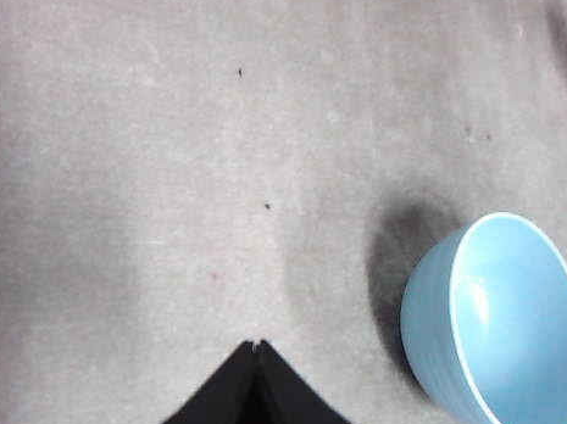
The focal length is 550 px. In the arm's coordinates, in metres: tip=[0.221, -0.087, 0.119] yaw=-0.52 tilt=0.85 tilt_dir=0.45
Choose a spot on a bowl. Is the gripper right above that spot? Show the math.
Bowl: pixel (498, 329)
Spot straight below the gripper: (100, 401)
Gap right in the picture ≈ 0.241 m
Gap up in the picture ≈ 0.047 m
Picture right, in the arm's axes = (cos(yaw), sin(yaw)) = (cos(-0.52), sin(-0.52)) = (0.868, -0.497)
Picture up, in the arm's axes = (-sin(yaw), cos(yaw)) = (0.497, 0.868)
Move = gap right * picture right + gap up * picture up = 0.241 * (0.868, -0.497) + 0.047 * (0.497, 0.868) = (0.233, -0.079) m
New position = tip + move = (0.221, -0.087) + (0.233, -0.079) = (0.454, -0.166) m
Length of the move = sqrt(0.233^2 + (-0.079)^2) = 0.246 m
Lined up (within 0.02 m)? 0.246 >= 0.02, so no
